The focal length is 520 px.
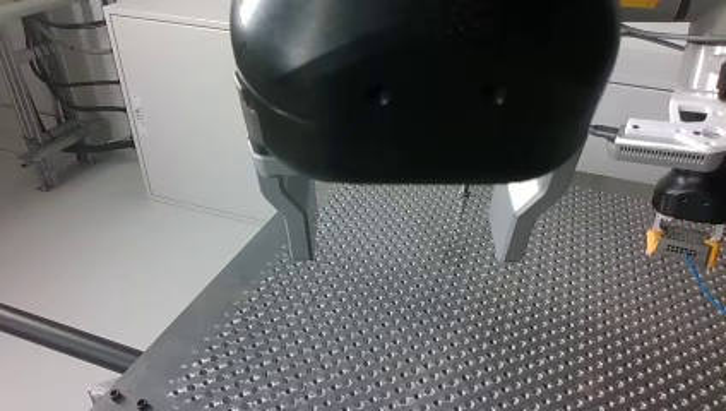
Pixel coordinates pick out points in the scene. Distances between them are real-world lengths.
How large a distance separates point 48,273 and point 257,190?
2.335 ft

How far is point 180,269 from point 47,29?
47.95 inches

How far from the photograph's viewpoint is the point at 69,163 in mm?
2260

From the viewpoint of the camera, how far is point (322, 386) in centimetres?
51.8

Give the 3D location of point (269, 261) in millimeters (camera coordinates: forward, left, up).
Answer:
(677, 129, -51)

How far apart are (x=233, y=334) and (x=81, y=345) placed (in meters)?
0.18

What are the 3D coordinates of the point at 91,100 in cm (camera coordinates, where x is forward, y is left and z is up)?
(227.1, 120.5, 52.8)

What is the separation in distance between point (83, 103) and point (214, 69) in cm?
103.1

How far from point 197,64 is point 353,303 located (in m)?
1.26

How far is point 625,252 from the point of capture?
0.73 meters

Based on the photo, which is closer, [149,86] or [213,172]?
[149,86]

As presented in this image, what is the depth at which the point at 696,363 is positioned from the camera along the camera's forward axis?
562 millimetres

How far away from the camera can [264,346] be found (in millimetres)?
557

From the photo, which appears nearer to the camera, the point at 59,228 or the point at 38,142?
the point at 59,228

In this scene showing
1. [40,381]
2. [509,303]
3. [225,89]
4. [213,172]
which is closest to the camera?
[509,303]

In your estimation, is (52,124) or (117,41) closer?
(117,41)

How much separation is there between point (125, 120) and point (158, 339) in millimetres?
1941

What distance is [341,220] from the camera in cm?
76.6

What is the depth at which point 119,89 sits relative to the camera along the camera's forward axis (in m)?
2.20

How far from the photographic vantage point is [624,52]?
1.18 metres

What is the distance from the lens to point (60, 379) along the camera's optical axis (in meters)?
1.39

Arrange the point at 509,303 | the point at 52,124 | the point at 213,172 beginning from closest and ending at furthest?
the point at 509,303, the point at 213,172, the point at 52,124

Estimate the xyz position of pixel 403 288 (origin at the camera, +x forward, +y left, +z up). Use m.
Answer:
(0.644, -0.043, -0.083)
